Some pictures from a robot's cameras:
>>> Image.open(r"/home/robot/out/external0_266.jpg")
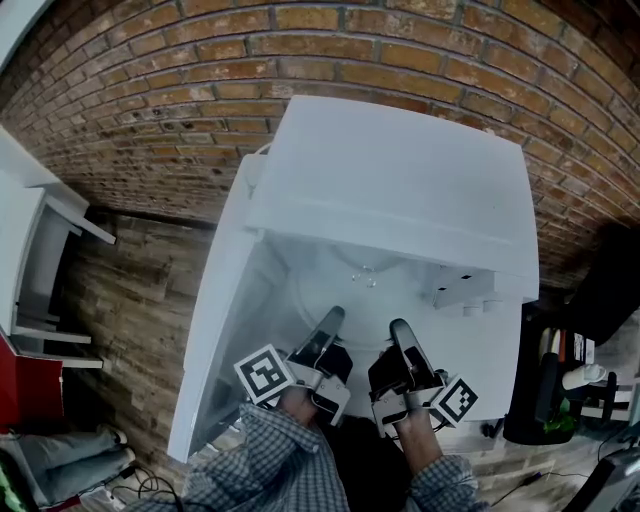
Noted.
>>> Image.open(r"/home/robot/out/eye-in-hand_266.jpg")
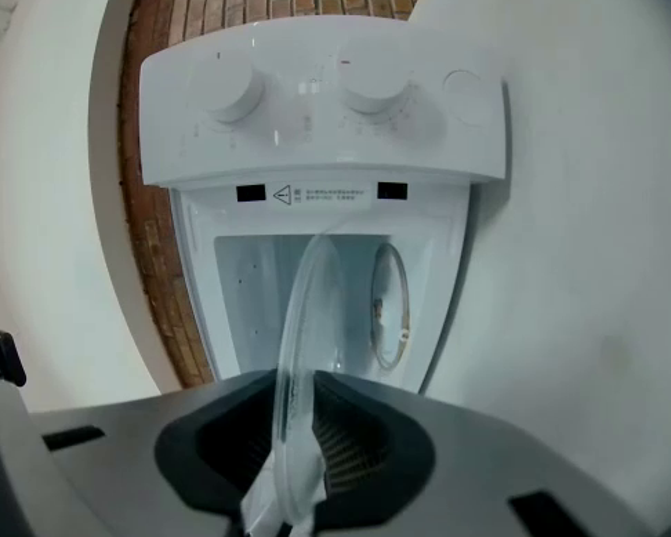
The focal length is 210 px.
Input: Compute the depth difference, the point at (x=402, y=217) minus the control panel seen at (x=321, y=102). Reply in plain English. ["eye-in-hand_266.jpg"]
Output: Roughly 0.063 meters farther from the camera.
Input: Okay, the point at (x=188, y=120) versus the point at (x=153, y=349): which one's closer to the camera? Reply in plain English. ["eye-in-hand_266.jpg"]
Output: It looks like the point at (x=188, y=120) is nearer.
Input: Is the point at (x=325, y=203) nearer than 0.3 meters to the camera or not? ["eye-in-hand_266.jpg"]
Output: yes
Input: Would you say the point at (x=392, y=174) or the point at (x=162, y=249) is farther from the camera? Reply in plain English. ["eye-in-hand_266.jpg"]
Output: The more distant is the point at (x=162, y=249).
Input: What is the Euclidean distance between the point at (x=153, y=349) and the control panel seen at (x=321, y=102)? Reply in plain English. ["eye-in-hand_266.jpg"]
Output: approx 0.827 meters
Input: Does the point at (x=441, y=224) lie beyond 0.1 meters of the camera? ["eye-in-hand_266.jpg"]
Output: yes
